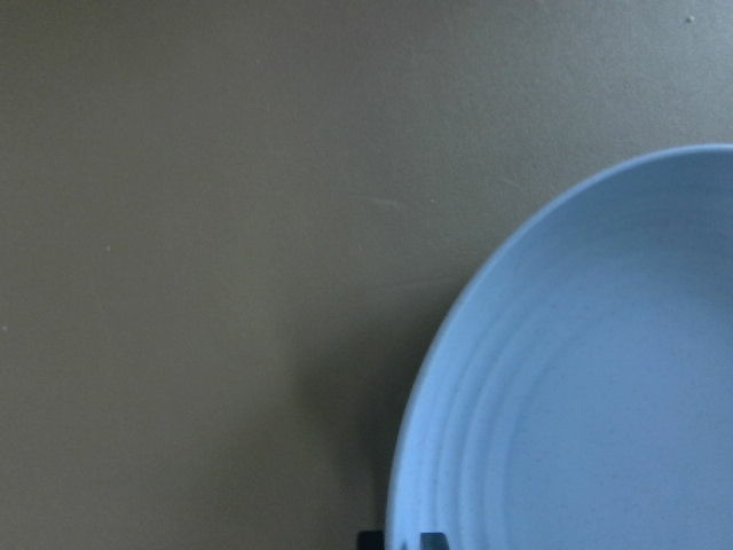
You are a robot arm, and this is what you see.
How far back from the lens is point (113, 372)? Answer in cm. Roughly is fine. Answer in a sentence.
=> Seen from the camera, point (113, 372) lies at a depth of 16 cm.
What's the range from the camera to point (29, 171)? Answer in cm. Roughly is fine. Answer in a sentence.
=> In camera coordinates, point (29, 171) has a depth of 15 cm.
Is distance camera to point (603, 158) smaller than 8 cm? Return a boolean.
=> false
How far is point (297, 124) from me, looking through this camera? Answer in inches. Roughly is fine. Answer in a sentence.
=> Point (297, 124) appears at a camera distance of 7 in.
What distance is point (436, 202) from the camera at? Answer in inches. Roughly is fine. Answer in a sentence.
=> The distance from the camera to point (436, 202) is 7 in.
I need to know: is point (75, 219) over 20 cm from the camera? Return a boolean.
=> false
